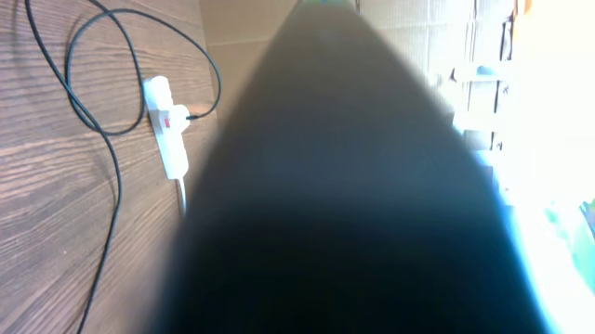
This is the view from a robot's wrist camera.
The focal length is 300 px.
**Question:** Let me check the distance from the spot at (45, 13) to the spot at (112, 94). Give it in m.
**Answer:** 0.132 m

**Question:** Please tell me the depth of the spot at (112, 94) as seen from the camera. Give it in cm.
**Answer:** 47.8 cm

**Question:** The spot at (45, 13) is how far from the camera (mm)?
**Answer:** 370 mm

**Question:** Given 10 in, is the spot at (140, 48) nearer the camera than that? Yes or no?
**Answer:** no

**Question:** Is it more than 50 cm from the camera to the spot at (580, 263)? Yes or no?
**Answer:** yes

